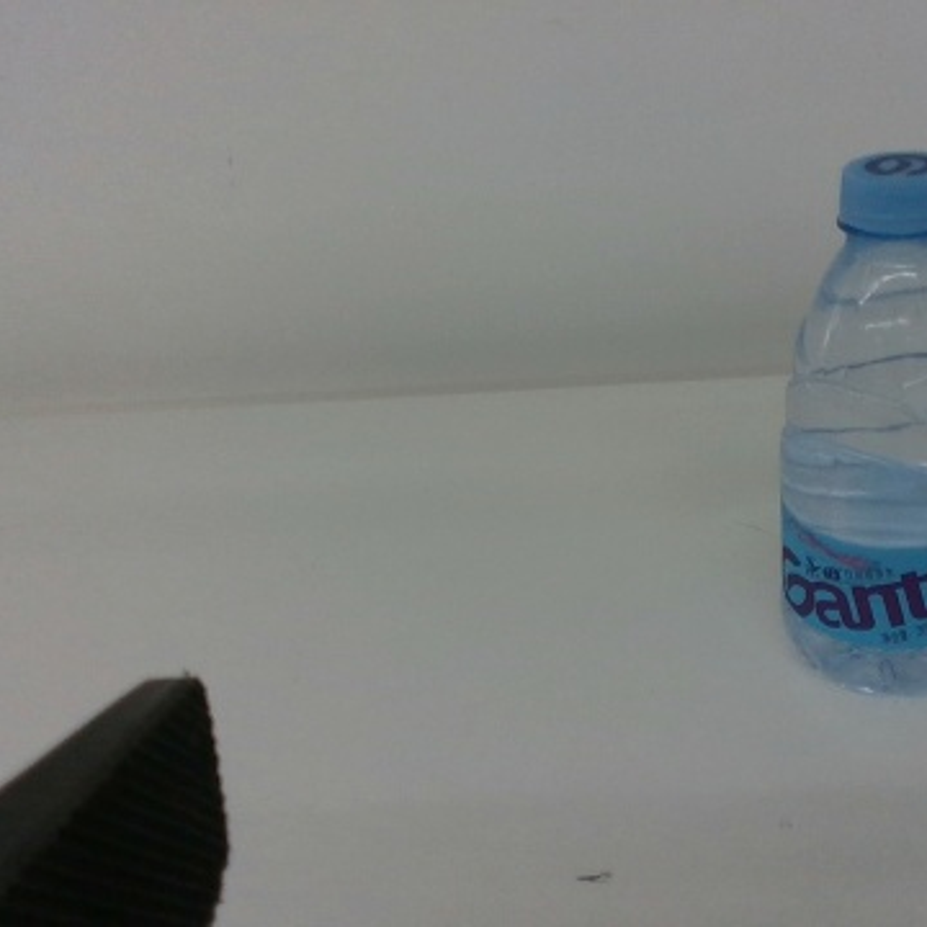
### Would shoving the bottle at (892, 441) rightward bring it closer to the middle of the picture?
no

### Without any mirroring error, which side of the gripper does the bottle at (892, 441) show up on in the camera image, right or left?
right

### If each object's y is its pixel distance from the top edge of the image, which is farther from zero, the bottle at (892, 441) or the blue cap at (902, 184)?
the bottle

